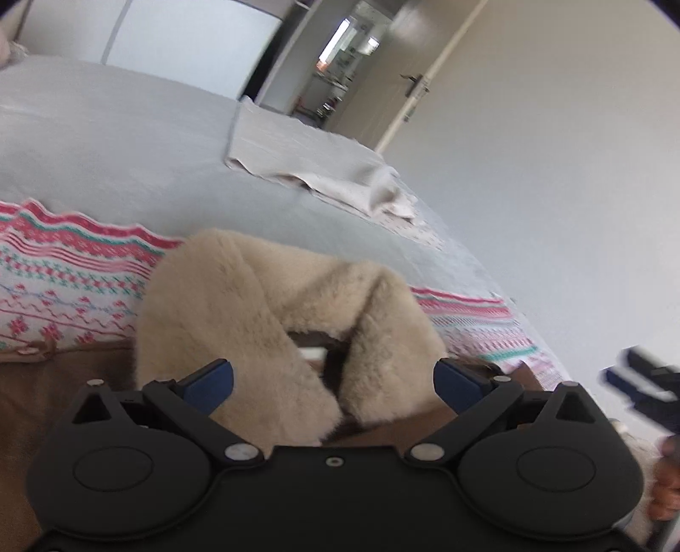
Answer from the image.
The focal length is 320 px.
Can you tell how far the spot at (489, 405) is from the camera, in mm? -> 78 mm
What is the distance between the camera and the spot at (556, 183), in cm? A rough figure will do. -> 108 cm
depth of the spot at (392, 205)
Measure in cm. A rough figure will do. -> 66 cm
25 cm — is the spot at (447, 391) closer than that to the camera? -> yes
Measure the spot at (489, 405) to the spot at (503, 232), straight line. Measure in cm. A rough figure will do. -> 147 cm
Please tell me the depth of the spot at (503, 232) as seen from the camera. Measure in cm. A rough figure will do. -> 131 cm
